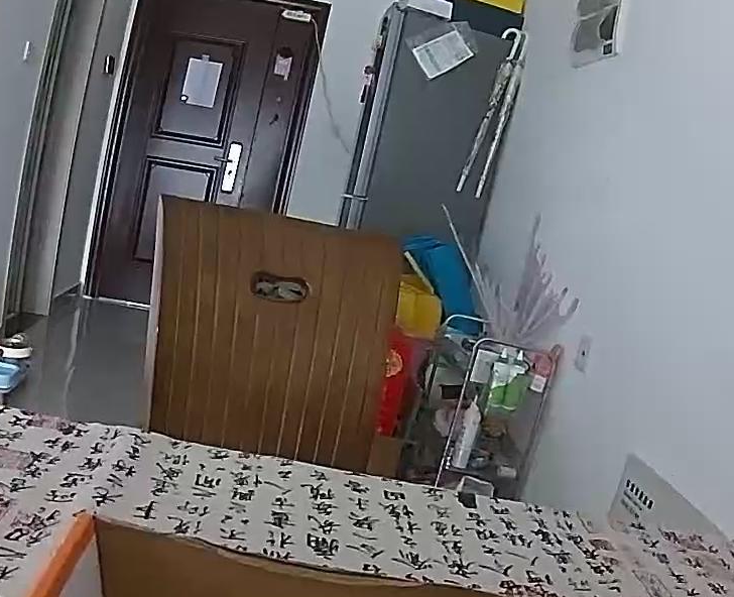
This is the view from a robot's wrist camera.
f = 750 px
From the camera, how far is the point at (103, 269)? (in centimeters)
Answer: Around 440.6 centimeters.
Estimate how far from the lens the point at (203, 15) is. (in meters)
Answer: Around 4.378 meters.
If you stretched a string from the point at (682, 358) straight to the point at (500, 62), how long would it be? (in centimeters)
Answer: Around 184.6 centimeters.
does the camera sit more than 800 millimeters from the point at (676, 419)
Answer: Yep.
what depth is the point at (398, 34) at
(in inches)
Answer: Around 114.2 inches.
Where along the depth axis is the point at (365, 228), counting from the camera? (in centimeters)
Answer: Around 300.9 centimeters.
